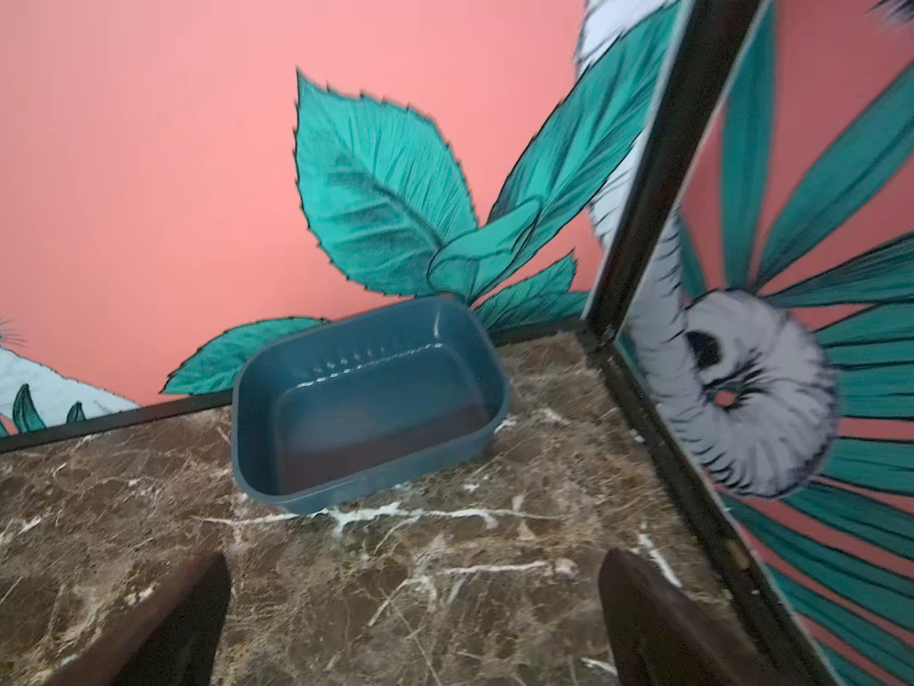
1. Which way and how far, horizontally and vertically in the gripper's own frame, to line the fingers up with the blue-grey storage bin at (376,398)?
3.6 cm left, 13.5 cm down.
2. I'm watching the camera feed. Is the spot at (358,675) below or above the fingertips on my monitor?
Below.
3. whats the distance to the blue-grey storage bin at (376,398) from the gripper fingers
Roughly 31.5 cm.
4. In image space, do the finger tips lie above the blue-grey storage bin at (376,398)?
No.
